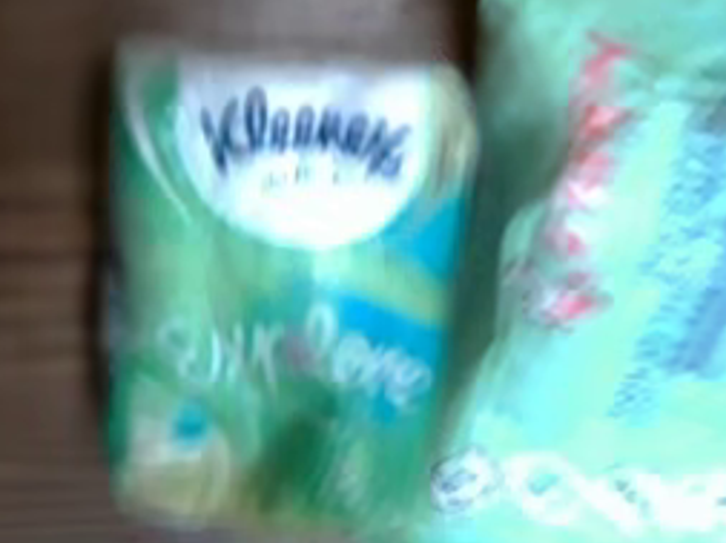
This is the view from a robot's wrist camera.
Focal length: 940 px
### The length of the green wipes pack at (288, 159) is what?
around 7.2 cm

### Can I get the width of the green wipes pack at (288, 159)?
around 4.9 cm

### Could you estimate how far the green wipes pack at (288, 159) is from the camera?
around 12.9 cm

